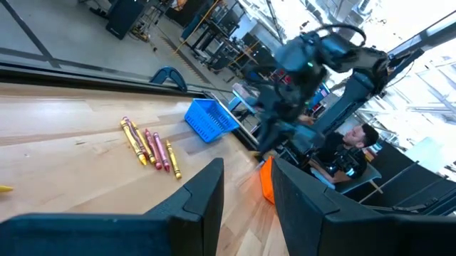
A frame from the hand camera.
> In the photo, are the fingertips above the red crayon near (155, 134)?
No.
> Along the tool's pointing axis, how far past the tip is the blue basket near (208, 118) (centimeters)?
42.7 cm.
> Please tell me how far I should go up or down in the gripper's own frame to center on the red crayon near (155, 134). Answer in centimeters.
9.6 cm down.
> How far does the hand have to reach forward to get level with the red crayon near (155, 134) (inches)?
11.7 in.
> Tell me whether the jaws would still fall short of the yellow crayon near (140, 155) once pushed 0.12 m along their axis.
Yes.
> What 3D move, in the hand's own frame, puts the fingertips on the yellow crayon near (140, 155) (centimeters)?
14.8 cm to the left, 10.1 cm down, 22.1 cm forward.
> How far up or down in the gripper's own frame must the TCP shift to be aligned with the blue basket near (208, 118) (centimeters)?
10.5 cm down.
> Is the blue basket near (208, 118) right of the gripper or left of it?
Left.
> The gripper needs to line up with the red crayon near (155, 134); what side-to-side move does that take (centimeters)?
14.6 cm to the left.
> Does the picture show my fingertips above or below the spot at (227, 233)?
Above.
